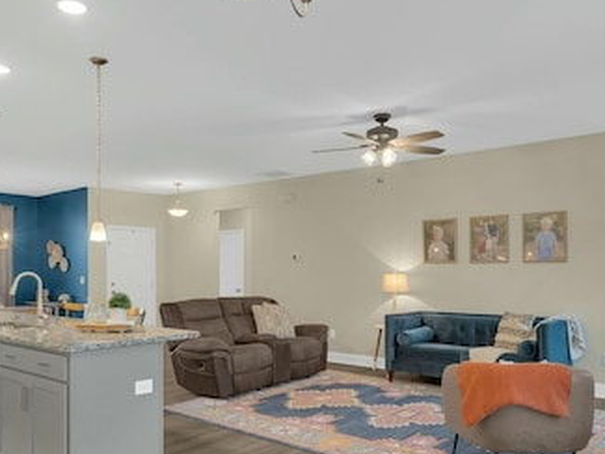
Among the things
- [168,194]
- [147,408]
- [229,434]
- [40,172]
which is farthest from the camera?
[168,194]

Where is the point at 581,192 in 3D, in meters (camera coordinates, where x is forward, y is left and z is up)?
(6.12, -2.81, 0.33)

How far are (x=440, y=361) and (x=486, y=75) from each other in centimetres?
309

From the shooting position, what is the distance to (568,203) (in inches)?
244

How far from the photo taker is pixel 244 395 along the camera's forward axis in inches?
224

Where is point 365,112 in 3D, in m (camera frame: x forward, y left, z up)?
(5.26, -0.55, 1.00)

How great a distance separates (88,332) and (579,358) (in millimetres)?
4847

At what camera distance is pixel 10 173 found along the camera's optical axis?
26.2ft

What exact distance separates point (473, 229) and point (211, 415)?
3.71 metres

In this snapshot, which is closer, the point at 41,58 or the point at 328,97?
the point at 41,58

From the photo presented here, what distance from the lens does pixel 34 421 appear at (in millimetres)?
3082

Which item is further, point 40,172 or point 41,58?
point 40,172

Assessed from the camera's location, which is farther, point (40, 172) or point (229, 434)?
point (40, 172)

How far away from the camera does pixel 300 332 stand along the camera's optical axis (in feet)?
23.0

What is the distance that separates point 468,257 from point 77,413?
5056mm

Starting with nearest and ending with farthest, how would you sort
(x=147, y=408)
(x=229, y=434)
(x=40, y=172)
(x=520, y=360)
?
1. (x=147, y=408)
2. (x=229, y=434)
3. (x=520, y=360)
4. (x=40, y=172)

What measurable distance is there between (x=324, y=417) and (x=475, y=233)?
9.92 feet

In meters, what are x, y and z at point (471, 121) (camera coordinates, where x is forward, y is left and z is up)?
(5.59, -1.56, 0.97)

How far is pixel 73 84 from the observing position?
432 cm

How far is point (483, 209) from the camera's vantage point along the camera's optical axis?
677 cm

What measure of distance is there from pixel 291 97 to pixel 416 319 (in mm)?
3221

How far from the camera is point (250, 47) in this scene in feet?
12.1

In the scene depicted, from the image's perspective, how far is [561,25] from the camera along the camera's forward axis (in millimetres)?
3479
